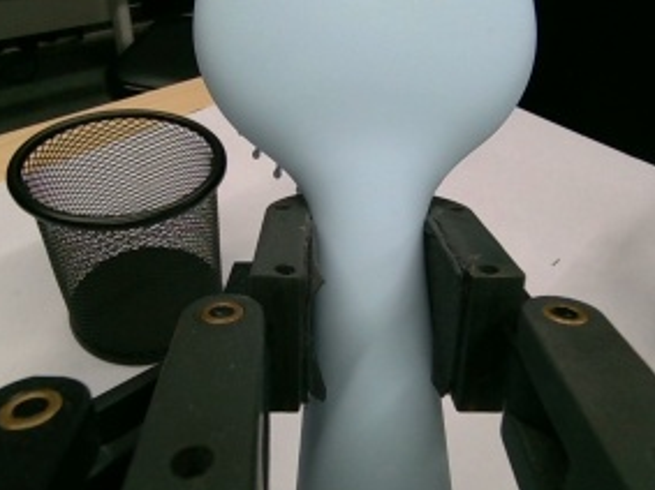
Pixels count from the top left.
**Question:** Determine whether the spot at pixel column 346, row 128 is positioned at a distance of less than 5.8 centimetres from the camera.
**Answer:** No

**Question:** Depth estimate for the spot at pixel column 100, row 320, please. No need to be exact. Don't use digits.
**Answer:** Twenty-four centimetres

**Question:** Compute the depth of the spot at pixel column 348, row 112 in camera coordinates. No need to be exact. Don't use digits.
**Answer:** Ten centimetres

**Question:** Figure out whether the spot at pixel column 389, row 262 or the spot at pixel column 565, row 186 is nearer the camera.
**Answer:** The spot at pixel column 389, row 262

